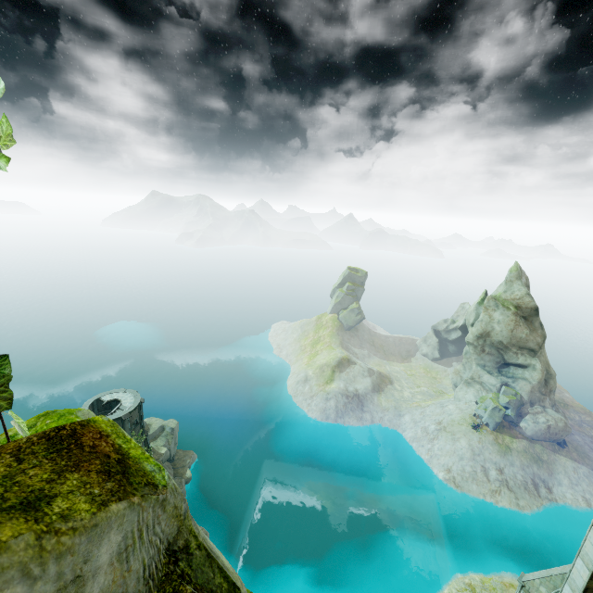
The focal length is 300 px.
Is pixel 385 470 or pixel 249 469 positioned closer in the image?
pixel 385 470

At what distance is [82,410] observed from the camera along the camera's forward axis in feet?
23.6

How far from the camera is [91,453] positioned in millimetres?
1114

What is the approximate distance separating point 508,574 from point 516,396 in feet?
91.6

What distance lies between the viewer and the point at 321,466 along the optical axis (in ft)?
182

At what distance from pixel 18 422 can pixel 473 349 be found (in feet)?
238

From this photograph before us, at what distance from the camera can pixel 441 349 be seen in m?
79.6

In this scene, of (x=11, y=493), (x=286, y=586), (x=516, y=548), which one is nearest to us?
(x=11, y=493)

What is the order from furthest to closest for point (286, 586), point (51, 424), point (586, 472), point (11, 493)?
point (586, 472)
point (286, 586)
point (51, 424)
point (11, 493)

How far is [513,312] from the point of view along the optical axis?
5819cm

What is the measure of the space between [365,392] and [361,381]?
2.74 metres

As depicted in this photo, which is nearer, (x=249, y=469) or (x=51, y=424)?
(x=51, y=424)

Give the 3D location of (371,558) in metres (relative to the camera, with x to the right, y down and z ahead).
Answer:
(10.02, 35.17, 39.84)

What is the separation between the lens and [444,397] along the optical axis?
66500 mm

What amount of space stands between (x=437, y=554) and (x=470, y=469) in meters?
15.0

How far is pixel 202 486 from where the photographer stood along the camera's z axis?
50.7 metres

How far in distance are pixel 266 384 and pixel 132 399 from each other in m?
41.9

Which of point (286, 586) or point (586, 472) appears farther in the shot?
point (586, 472)

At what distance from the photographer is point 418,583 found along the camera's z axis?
3575cm

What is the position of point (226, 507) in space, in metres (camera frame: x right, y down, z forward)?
(-11.43, 34.44, 48.44)

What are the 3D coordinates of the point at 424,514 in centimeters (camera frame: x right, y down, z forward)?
(2032, 3454, 4694)

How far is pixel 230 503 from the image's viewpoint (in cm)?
5003

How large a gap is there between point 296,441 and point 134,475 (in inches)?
2518
